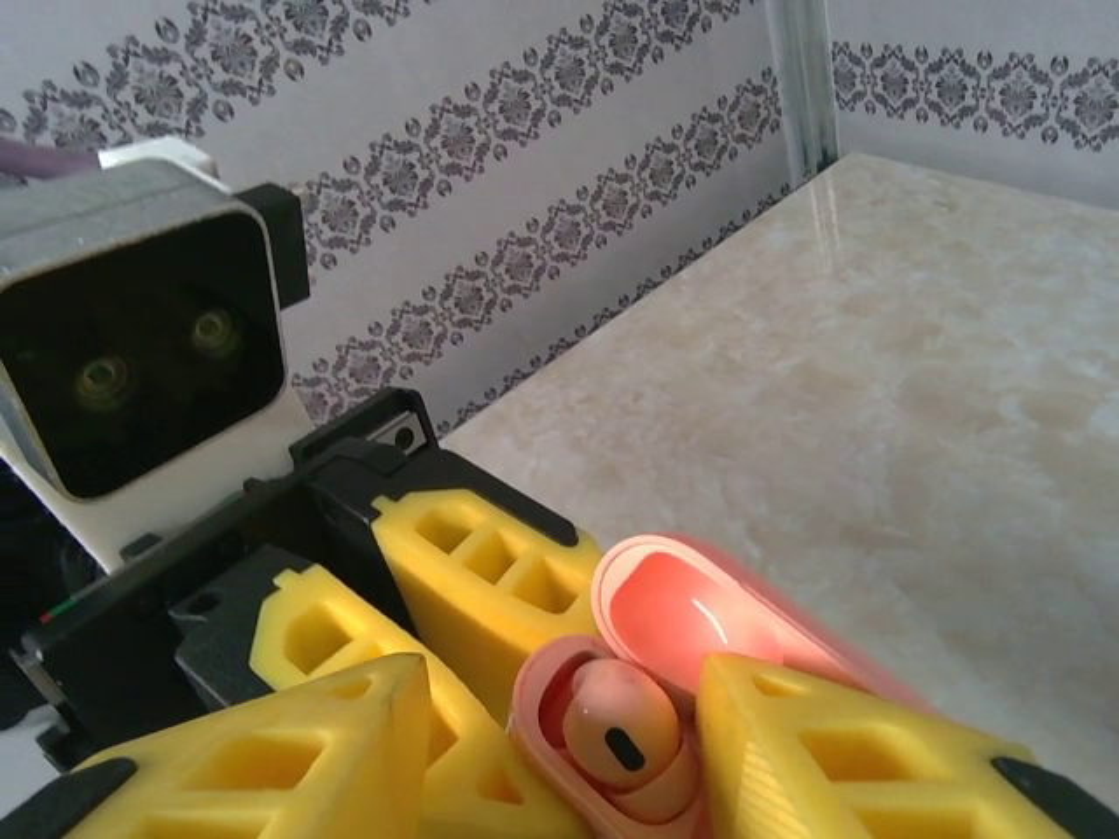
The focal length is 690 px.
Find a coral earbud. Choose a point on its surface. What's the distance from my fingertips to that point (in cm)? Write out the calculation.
Where the fingertips would meet: at (564, 686), depth ≈ 9.3 cm
Coral earbud: at (619, 717), depth ≈ 8.9 cm
Forward = object depth − fingertip depth = 8.9 − 9.3 = -0.4 cm
Right of the fingertips ≈ 0.7 cm
Down from the fingertips ≈ 0.2 cm
Total distance = √(forward² + right² + down²) = √((-0.4)² + 0.7² + 0.2²) = 0.8 cm
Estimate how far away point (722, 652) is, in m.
0.088
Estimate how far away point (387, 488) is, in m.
0.136
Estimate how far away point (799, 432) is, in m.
0.500
